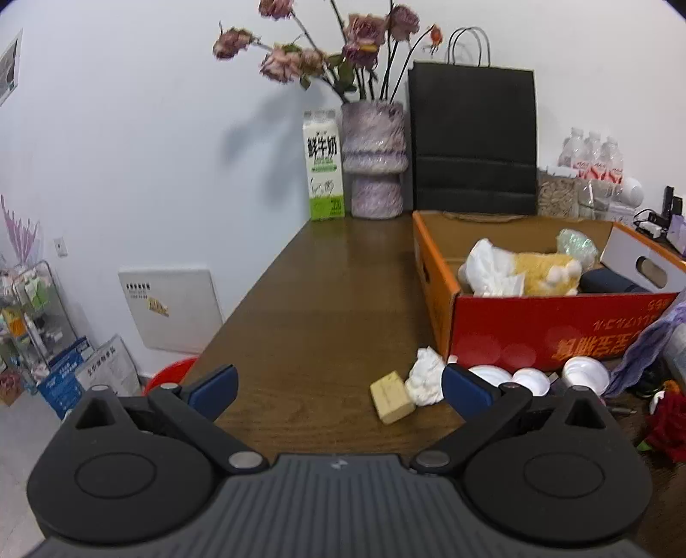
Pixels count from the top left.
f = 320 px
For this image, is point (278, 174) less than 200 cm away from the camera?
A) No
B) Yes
B) Yes
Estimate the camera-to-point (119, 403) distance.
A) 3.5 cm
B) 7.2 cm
B) 7.2 cm
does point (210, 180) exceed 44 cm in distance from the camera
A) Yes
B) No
A) Yes
